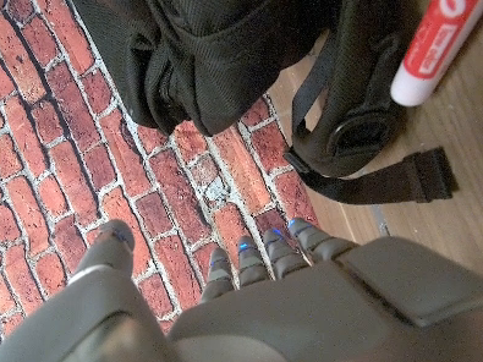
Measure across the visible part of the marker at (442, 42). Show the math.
Actual size ≈ 1.8 cm
Edges: (418, 27), (457, 52)
Size in the image = √((457 - 418)² + (52 - 27)²) = 46 px
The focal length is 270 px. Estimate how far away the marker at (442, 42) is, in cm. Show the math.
Distance from the camera = focal length · actual size / size in the image = 270 · 1.8 / 46 = 10.6 cm
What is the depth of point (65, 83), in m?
0.61
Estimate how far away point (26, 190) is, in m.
0.63
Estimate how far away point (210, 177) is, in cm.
55.8
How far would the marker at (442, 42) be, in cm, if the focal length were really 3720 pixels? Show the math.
Distance from the camera = focal length · actual size / size in the image = 3720 · 1.8 / 46 = 145.6 cm
